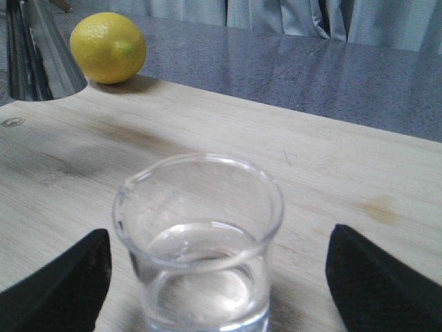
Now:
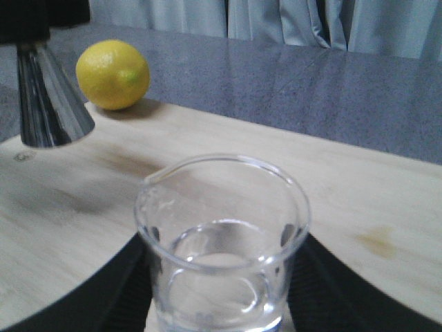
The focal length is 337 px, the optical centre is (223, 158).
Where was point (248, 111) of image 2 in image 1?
[246, 93]
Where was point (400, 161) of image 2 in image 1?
[402, 138]
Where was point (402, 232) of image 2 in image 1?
[404, 202]
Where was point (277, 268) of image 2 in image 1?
moved
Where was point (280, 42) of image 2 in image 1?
[280, 32]
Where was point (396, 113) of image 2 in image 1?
[396, 98]
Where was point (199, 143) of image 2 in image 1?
[196, 116]
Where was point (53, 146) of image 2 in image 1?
[41, 100]
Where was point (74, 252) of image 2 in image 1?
[61, 211]
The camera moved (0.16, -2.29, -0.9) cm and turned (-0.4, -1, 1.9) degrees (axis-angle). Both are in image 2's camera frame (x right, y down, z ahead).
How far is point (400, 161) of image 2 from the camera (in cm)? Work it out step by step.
Same point in image 1: (402, 138)
Lens distortion: small
With the camera's turn undone = (402, 138) rotated by (0.4, 1, -1.9) degrees = (409, 129)
Parallax in y = 129 − 161 = -32 px
Pixels from centre = 129 − 158 = -29 px
Depth = (focal length × move down − pixels from centre × move ahead) ÷ parallax = (337 × (-2.29) − (-29) × (-0.9)) ÷ (-32) = (-771.73 − 26.1) ÷ (-32) = -797.83 ÷ (-32) = 24.9 cm
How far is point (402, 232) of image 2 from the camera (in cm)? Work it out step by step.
Same point in image 1: (404, 202)
Lens distortion: small
With the camera's turn undone = (404, 202) rotated by (0.4, 1, -1.9) degrees = (413, 194)
Parallax in y = 194 − 232 = -38 px
Pixels from centre = 194 − 158 = 36 px
Depth = (focal length × move down − pixels from centre × move ahead) ÷ parallax = (337 × (-2.29) − 36 × (-0.9)) ÷ (-38) = (-771.73 − (-32.4)) ÷ (-38) = -739.33 ÷ (-38) = 19.5 cm
